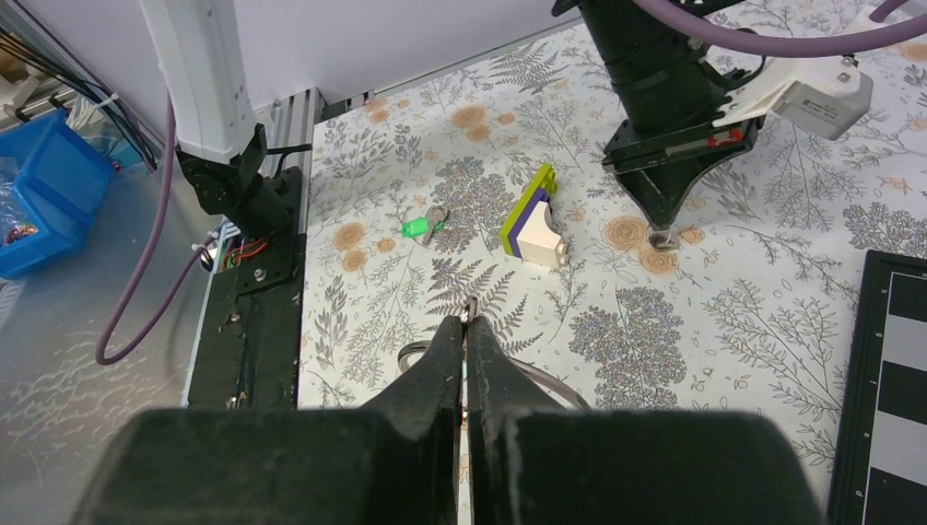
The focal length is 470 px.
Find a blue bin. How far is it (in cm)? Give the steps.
Position in the image: (44, 191)
Edge pixels: (12, 194), (104, 194)
Span in pixels = 104 - 12 = 92 px
Actual span: about 13.5 cm
Distance from the camera = focal length * actual span / span in pixels = 470 * 13.5 / 92 = 69.0 cm
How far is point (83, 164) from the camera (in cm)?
74.8
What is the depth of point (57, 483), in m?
0.456
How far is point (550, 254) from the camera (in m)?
0.419
